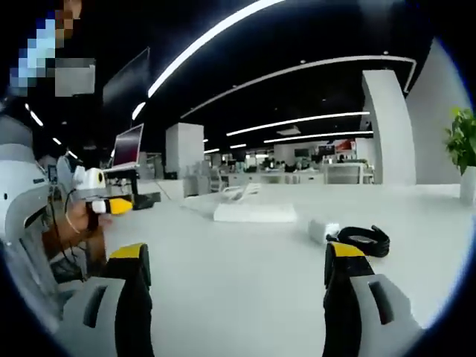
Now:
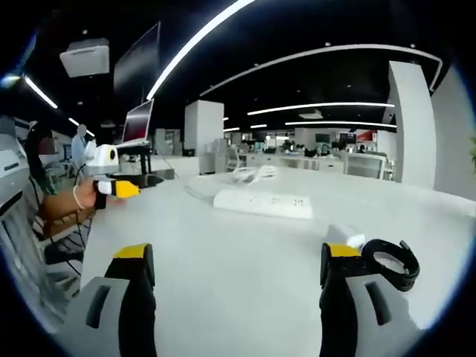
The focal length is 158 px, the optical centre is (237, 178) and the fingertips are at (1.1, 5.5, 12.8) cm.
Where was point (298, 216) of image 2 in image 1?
[285, 219]
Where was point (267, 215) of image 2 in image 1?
[257, 222]
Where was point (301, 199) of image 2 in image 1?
[286, 206]
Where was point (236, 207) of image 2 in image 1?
[229, 218]
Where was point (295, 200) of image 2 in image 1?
[281, 208]
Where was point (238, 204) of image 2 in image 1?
[231, 215]
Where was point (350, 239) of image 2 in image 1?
[327, 228]
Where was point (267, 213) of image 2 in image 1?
[257, 221]
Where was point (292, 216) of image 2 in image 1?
[280, 220]
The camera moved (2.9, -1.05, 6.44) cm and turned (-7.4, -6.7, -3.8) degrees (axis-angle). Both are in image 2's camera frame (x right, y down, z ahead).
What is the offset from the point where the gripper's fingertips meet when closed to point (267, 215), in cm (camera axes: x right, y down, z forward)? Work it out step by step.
In image 1: (257, 222)
Lens distortion: too large to triangulate
Estimated depth ≈ 30.0 cm
Right of the camera ≈ 6.0 cm
Down from the camera ≈ 7.3 cm
From the fingertips = (right, down, depth) - fingertips = (6.0, 7.3, 30.0) - (1.1, 5.5, 12.8) = (4.9, 1.8, 17.2) cm
Between the fingers? no
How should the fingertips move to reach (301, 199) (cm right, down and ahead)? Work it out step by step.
In image 1: (286, 206)
Lens distortion: small
Without the rotation = (286, 206) rotated by (7.4, 6.7, 3.8) degrees = (305, 190)
Parallax in y = 190 - 199 = -9 px, too small to triangulate
Estimated depth ≈ 29.8 cm
Right of the camera ≈ 13.0 cm
Down from the camera ≈ 4.3 cm
From the fingertips = (right, down, depth) - fingertips = (13.0, 4.3, 29.8) - (1.1, 5.5, 12.8) = (11.9, -1.2, 17.0) cm
Between the fingers? no
